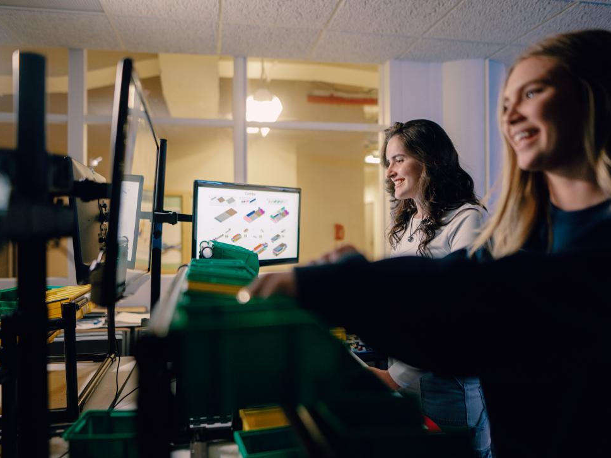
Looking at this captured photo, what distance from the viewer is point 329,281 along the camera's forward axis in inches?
18.5

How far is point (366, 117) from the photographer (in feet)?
18.4

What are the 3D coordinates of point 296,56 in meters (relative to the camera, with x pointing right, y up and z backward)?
(-0.07, 1.35, -3.01)

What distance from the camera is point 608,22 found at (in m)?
2.59

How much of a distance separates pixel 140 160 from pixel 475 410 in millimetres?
1318

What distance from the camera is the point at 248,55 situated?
3.05 m

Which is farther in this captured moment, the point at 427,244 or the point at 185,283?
the point at 427,244

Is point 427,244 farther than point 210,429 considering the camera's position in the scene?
Yes

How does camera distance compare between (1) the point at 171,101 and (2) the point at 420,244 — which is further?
(1) the point at 171,101

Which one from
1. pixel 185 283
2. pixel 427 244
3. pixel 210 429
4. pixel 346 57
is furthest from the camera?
pixel 346 57

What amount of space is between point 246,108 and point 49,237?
9.25 feet

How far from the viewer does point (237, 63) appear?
3.13 metres

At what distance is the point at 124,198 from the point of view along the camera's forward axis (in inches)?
37.8

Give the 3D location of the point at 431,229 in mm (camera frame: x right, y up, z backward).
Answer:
(506, 0, -1545)

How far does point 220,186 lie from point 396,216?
849 mm

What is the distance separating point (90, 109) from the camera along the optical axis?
4.44 meters

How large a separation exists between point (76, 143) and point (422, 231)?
269 centimetres

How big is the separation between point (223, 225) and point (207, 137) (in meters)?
3.88

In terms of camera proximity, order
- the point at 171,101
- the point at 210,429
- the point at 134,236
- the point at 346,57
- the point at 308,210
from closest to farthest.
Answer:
the point at 210,429 < the point at 134,236 < the point at 346,57 < the point at 171,101 < the point at 308,210

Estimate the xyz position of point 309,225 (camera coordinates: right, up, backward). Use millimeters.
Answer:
(57, 47, -5664)

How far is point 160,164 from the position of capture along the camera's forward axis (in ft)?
4.36

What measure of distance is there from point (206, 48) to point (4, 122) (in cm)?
161

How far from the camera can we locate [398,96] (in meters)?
3.22
